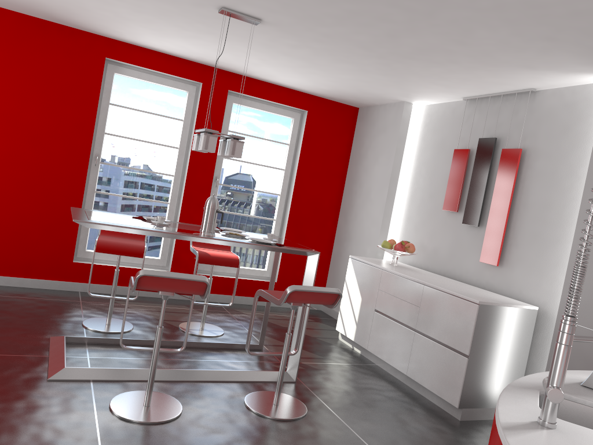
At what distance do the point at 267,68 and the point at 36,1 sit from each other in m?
2.11

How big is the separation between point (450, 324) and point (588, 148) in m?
1.65

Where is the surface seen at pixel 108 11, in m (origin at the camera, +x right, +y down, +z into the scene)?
(-1.57, -1.75, 4.27)

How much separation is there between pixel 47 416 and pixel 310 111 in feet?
14.6

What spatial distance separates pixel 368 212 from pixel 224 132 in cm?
189

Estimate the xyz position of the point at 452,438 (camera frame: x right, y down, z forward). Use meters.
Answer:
(1.02, 1.42, 3.36)

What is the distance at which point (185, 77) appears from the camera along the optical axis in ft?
18.1

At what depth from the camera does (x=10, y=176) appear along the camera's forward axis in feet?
16.2

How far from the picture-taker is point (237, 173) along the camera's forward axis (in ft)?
19.7

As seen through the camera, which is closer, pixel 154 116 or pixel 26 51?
pixel 26 51

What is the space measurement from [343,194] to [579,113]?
10.0ft

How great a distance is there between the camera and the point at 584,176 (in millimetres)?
3784

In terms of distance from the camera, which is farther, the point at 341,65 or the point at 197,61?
the point at 197,61

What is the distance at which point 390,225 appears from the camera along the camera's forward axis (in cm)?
585

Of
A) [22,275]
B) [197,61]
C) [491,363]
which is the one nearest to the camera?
[491,363]

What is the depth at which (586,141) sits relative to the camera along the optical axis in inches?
150

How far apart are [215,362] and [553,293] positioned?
8.63 ft

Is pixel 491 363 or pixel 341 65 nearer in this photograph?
pixel 491 363

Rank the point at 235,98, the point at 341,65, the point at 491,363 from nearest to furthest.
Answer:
the point at 491,363 → the point at 341,65 → the point at 235,98

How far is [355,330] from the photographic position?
4.97m

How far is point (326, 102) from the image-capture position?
624 centimetres

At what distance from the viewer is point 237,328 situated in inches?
197

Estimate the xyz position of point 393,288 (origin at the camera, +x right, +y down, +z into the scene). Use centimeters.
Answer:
(86, 58, 453)
